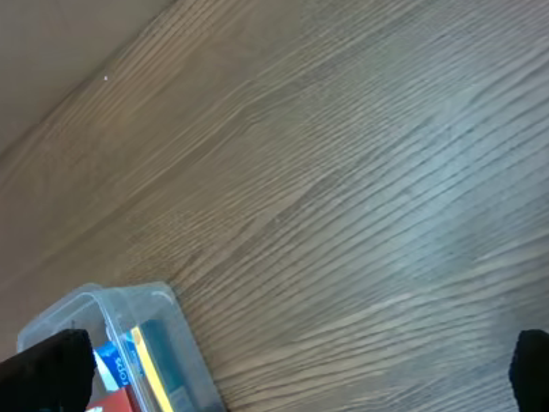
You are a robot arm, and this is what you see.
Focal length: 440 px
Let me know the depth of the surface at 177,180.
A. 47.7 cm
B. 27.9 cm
A. 47.7 cm

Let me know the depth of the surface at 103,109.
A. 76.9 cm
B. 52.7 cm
B. 52.7 cm

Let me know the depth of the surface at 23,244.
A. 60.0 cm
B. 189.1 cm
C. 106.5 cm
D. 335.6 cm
A. 60.0 cm

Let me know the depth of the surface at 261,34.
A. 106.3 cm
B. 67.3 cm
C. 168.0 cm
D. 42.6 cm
D. 42.6 cm

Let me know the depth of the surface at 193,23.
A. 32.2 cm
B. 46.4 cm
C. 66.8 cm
B. 46.4 cm

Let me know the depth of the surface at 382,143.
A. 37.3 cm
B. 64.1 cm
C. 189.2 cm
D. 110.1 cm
A. 37.3 cm

